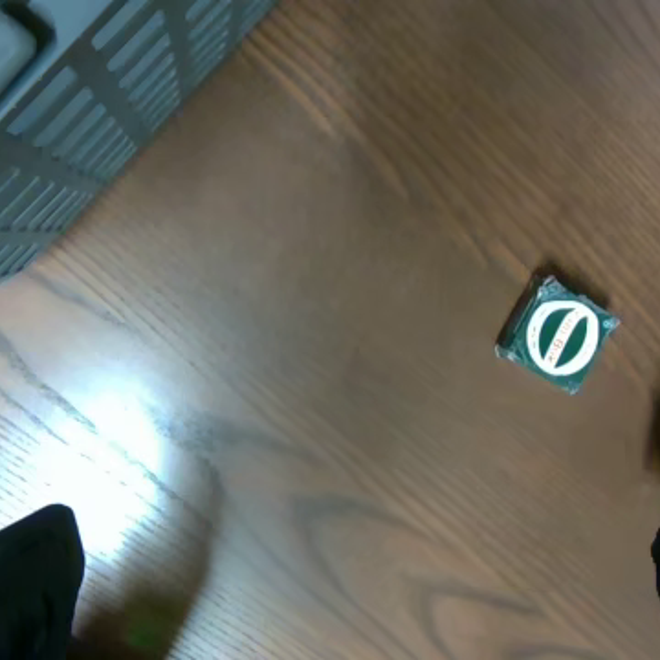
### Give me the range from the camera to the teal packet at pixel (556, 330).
Estimated at 0.412 metres.

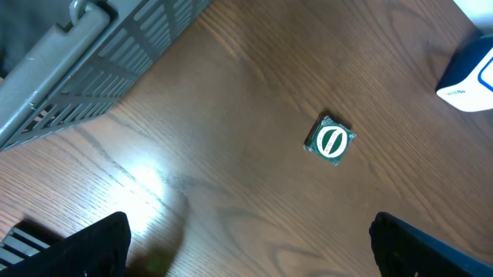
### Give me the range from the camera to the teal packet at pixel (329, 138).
Estimated at 0.412 metres.

